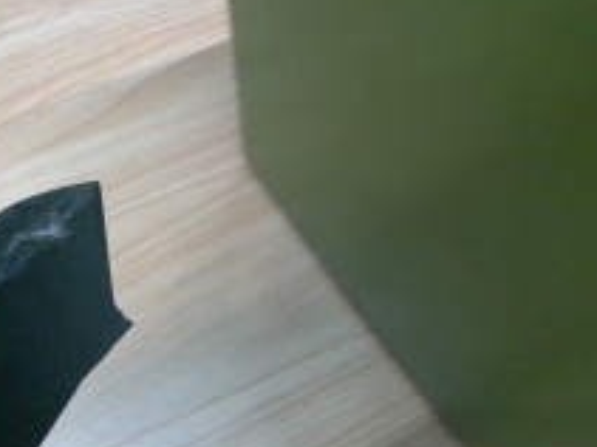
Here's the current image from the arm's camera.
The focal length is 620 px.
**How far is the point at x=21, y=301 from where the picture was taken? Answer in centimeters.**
7.4 centimeters

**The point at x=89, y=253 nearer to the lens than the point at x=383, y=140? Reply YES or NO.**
YES

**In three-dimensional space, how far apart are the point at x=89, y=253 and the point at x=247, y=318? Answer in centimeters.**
10.3 centimeters

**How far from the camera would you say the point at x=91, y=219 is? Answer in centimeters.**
8.7 centimeters

